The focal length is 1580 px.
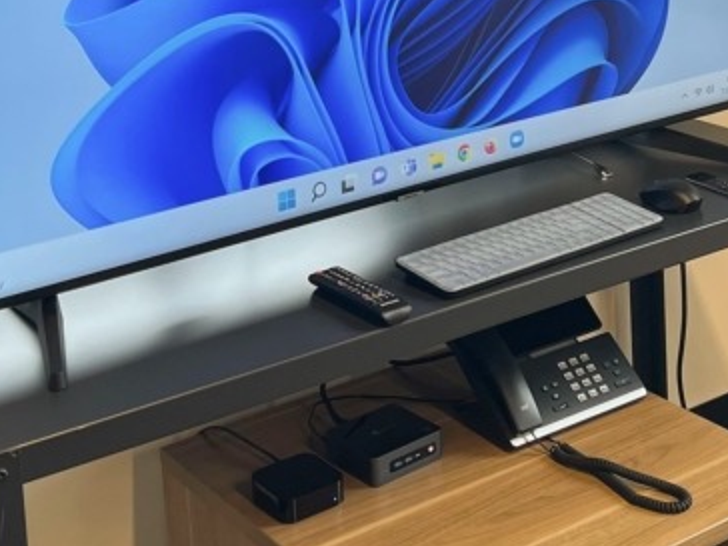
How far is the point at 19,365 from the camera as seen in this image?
175 centimetres

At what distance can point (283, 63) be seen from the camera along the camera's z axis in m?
1.85

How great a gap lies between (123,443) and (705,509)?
738 mm

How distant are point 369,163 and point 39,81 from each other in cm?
45

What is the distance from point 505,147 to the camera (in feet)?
6.86

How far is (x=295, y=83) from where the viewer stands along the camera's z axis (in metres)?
1.87

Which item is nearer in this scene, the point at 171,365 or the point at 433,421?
the point at 171,365

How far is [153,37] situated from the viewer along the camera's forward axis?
174 centimetres

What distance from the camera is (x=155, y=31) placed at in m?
1.74

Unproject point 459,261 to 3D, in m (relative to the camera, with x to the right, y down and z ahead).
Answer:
(0.12, -0.01, 1.93)

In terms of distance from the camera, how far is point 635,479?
6.51 ft

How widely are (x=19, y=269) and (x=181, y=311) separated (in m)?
0.25

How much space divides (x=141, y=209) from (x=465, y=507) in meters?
0.55

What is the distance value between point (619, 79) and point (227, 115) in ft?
2.10

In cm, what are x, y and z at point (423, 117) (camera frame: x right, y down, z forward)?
(7, -20, 200)

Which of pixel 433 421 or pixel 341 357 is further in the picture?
pixel 433 421

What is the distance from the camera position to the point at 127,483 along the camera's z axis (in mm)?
2196

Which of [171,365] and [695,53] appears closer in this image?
[171,365]

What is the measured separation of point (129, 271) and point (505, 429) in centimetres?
58

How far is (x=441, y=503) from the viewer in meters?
1.96

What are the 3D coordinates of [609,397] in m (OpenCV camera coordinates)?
(0.34, 0.17, 2.19)
